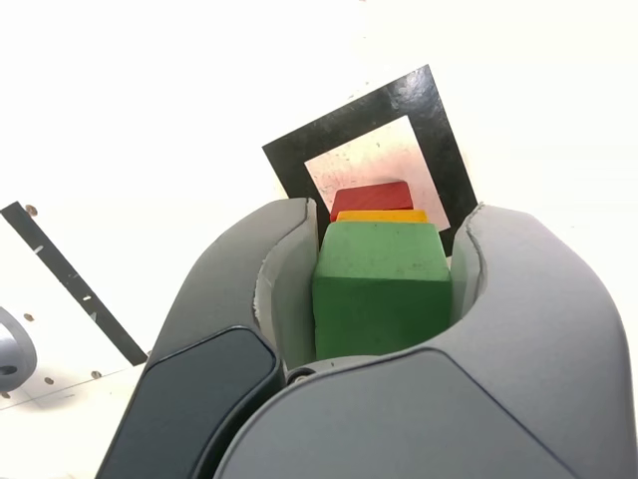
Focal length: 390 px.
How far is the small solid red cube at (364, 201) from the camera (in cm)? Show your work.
Real size ≈ 4.0 cm
Edges: (333, 206), (409, 194)
Size in pixels = √((409 − 333)² + (206 − 194)²) = 77 px
Distance from the camera = focal length × real size / size in pixels = 390 × 4.0 / 77 = 20.3 cm
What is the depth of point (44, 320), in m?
0.307
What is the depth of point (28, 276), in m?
0.289
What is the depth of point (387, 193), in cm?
20.8
